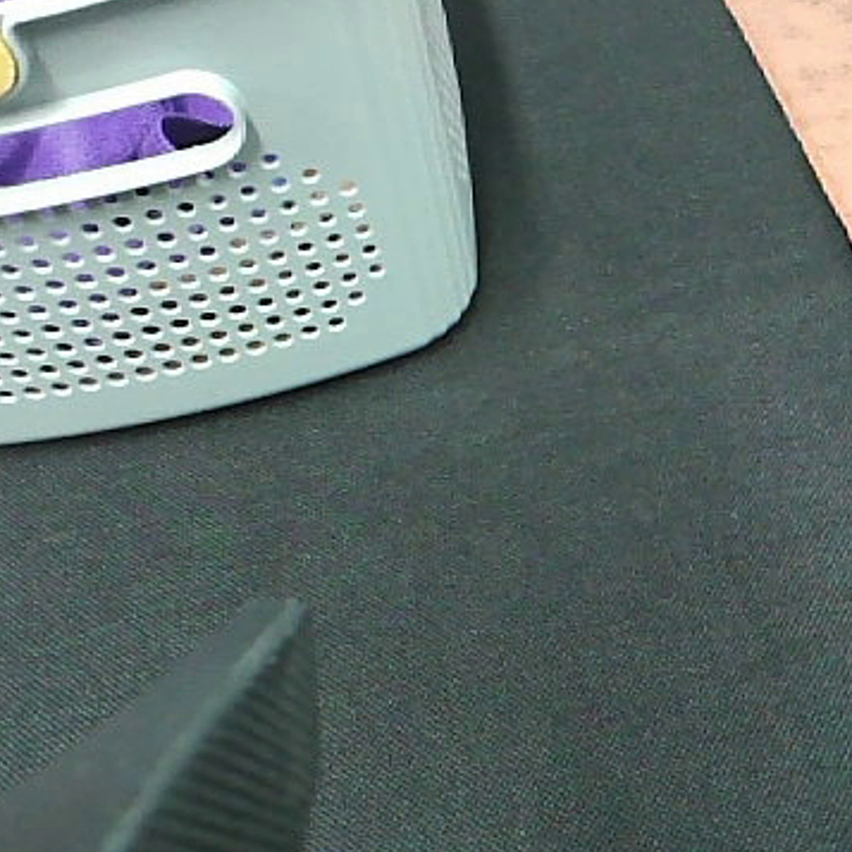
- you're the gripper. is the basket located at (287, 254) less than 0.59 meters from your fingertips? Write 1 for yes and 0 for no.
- 1
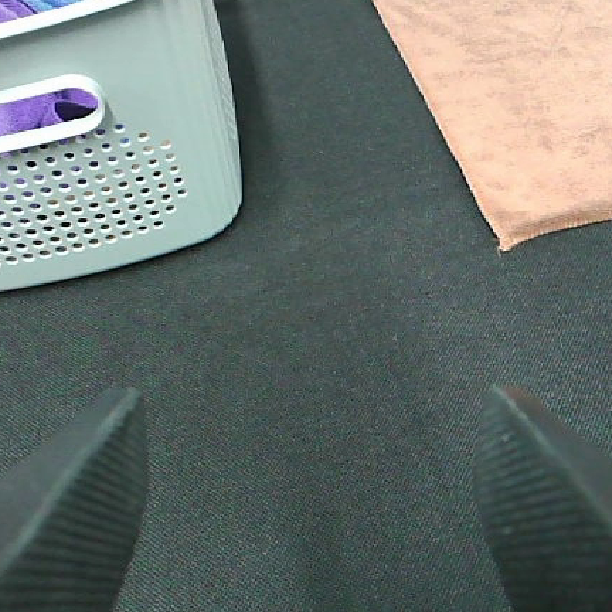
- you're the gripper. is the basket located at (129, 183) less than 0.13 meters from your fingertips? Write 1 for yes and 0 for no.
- 0
